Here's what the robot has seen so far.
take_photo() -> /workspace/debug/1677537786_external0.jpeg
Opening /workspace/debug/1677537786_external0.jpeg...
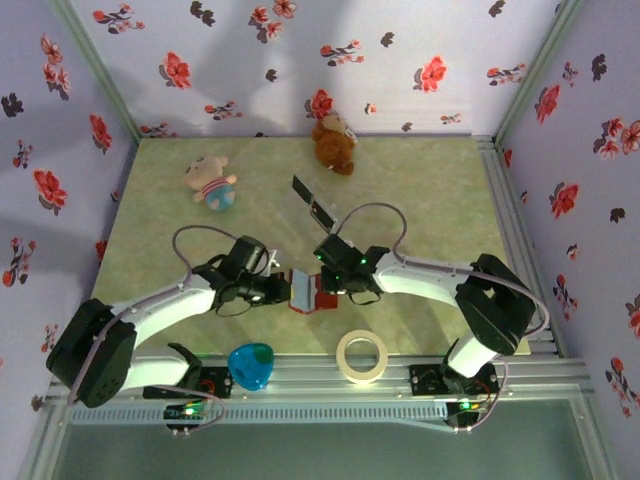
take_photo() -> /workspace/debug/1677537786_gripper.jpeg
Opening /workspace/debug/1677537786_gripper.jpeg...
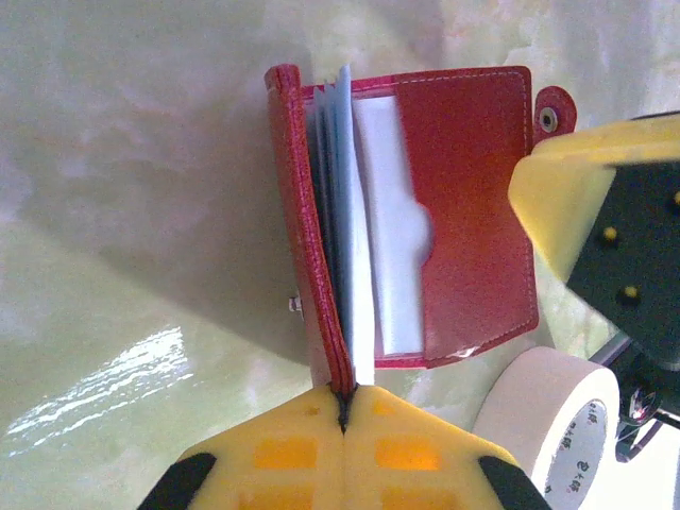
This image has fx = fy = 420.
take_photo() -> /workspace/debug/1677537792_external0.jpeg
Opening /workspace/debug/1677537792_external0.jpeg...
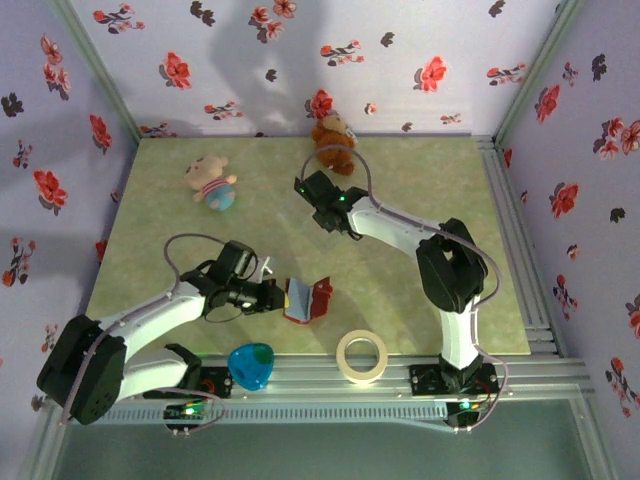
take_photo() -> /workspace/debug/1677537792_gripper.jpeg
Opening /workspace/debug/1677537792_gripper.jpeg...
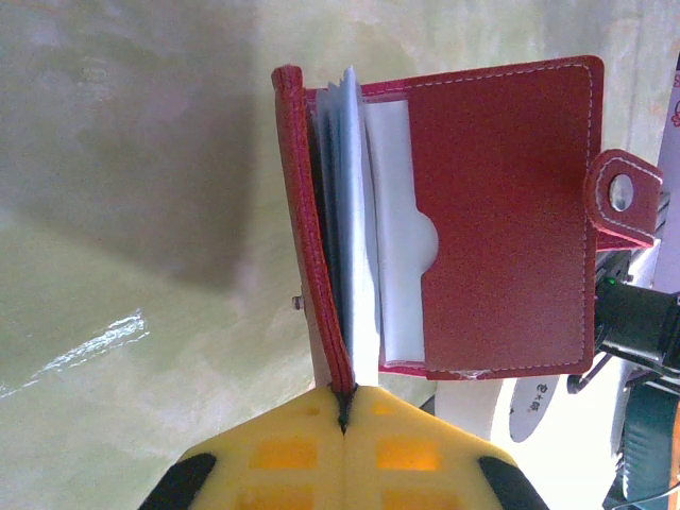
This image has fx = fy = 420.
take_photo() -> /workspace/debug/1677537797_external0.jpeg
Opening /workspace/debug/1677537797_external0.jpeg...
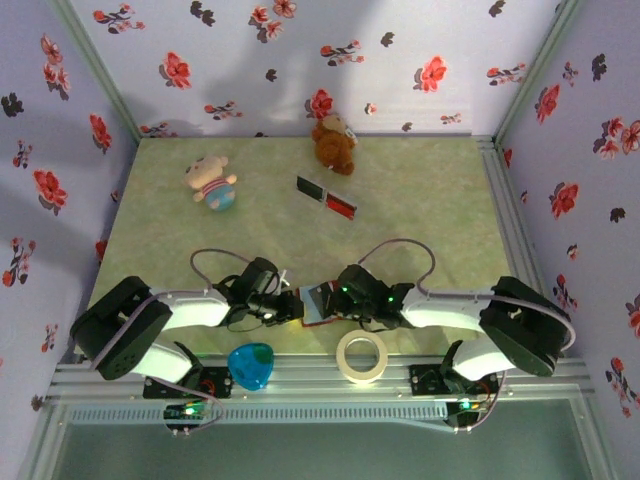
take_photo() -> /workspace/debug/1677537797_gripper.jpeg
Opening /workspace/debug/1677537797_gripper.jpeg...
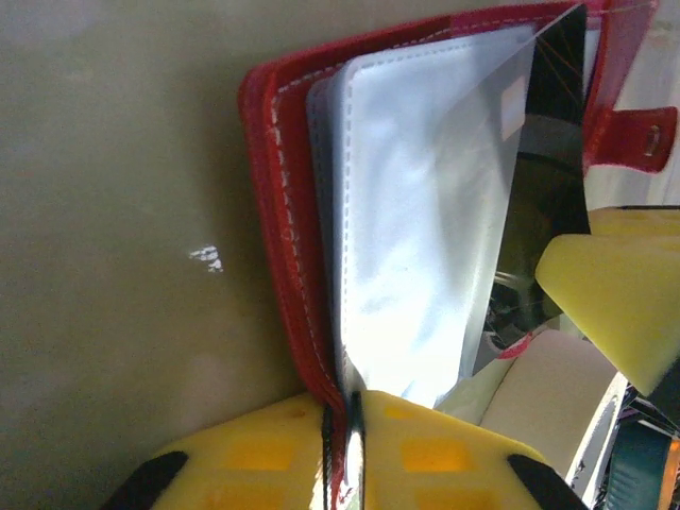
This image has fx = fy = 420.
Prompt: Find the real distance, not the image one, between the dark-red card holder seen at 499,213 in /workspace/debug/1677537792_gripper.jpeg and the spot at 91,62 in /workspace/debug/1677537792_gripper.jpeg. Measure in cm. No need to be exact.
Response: 12

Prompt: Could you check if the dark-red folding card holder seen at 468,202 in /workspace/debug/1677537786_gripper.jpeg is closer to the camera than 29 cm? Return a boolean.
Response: True

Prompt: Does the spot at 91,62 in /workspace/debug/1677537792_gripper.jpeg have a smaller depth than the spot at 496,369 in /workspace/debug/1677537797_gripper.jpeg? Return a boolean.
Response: True

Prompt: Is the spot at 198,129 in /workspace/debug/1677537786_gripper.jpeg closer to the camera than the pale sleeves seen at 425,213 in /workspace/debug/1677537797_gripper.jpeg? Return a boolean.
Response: False

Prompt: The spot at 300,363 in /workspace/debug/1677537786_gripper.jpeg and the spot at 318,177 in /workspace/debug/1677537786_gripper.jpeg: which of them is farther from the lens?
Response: spot at 300,363 in /workspace/debug/1677537786_gripper.jpeg

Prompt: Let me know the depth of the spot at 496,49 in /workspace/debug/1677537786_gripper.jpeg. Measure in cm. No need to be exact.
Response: 19

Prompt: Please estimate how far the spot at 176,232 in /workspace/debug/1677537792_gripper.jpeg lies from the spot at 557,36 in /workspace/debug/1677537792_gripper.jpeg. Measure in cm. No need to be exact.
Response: 26

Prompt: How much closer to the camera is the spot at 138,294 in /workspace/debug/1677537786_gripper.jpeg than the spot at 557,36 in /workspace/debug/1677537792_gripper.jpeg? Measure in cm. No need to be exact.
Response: 14

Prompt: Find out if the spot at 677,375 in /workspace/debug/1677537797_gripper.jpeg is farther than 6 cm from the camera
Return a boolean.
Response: True

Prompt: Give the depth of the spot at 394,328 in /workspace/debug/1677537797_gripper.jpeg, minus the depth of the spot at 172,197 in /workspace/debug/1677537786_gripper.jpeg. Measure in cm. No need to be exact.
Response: -2

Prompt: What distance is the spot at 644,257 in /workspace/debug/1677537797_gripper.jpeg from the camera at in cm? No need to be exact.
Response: 10

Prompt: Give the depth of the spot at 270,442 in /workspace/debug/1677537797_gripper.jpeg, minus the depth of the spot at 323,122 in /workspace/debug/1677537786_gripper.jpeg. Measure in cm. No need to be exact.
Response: -3

